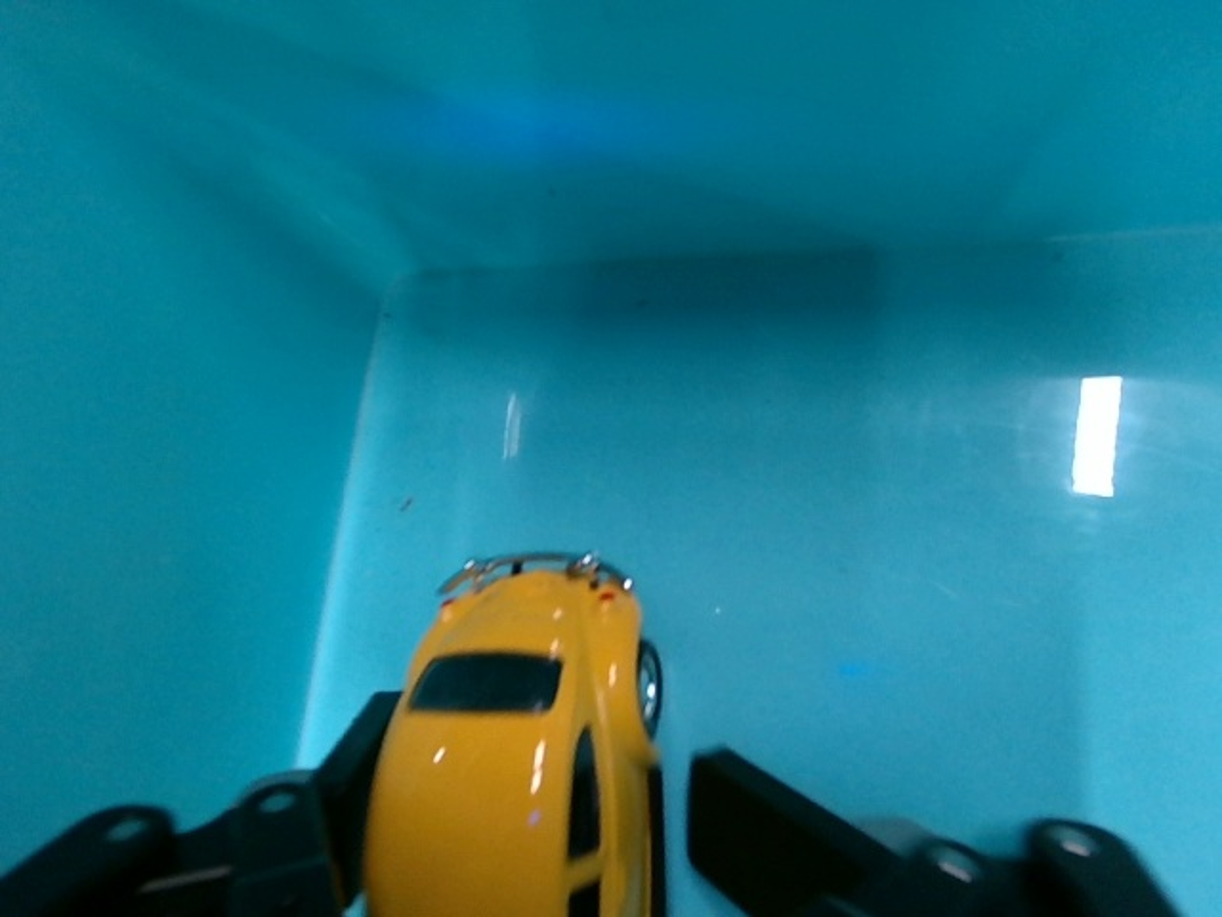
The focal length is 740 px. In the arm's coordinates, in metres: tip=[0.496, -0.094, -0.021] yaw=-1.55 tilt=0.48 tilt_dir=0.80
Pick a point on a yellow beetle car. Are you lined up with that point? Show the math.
Yellow beetle car: at (516, 801)
Where the gripper would land: (566, 730)
Offset right in the image ≈ 0.021 m, ignoring height (the point only appears left of the landing spot because of the viewpoint)
Offset up in the image ≈ 0.001 m
Image right, in the arm's axes = (cos(yaw), sin(yaw)) = (cos(-1.55), sin(-1.55)) = (0.021, -1.000)
Image up, in the arm's axes = (-sin(yaw), cos(yaw)) = (1.000, 0.021)
Move = offset right * image right + offset up * image up = 0.021 * (0.021, -1.000) + 0.001 * (1.000, 0.021) = (0.001, -0.021) m
New position = tip + move = (0.496, -0.094) + (0.001, -0.021) = (0.497, -0.115) m
Distance to move = sqrt(0.001^2 + (-0.021)^2) = 0.021 m
Lined up (within 0.02 m)? 0.021 >= 0.02, so no
